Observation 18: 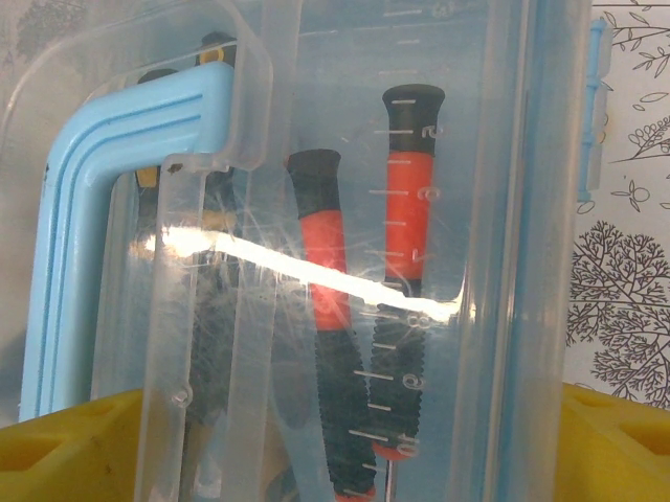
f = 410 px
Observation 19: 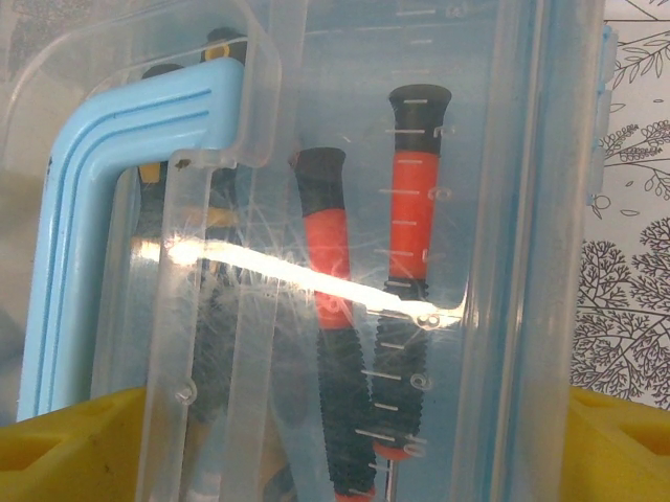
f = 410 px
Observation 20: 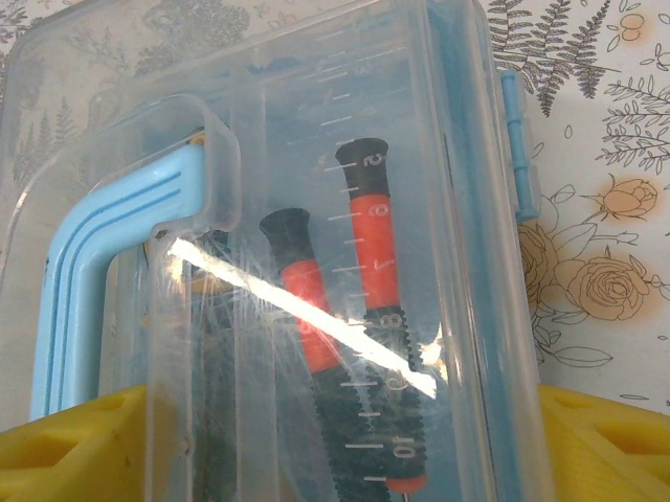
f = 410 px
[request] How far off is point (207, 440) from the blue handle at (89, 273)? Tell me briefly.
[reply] Somewhere around 2.0 inches.
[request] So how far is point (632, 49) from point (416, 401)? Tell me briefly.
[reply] About 7.4 inches apart.
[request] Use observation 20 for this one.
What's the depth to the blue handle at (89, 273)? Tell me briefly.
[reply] 4.1 inches.
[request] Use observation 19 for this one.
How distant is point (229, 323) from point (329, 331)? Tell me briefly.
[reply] It's about 1.0 inches.
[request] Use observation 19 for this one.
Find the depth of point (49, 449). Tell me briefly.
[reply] It's 2.6 inches away.
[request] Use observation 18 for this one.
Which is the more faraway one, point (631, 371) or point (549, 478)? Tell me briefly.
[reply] My answer is point (631, 371).
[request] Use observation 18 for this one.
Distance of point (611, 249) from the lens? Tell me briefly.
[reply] 6.6 inches or so.
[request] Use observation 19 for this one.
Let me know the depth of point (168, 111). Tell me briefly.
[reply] 3.6 inches.
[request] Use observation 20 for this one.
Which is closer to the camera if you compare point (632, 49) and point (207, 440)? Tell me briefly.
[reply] point (207, 440)
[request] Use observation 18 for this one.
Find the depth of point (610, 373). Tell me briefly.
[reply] 6.5 inches, roughly.
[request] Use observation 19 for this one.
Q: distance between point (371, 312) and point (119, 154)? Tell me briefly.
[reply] I'd say 2.8 inches.
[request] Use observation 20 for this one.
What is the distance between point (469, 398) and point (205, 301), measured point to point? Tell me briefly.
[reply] About 2.6 inches.
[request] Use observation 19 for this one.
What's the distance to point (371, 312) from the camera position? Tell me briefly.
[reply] 4.2 inches or so.
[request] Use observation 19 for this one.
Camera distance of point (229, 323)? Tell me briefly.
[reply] It's 4.0 inches away.
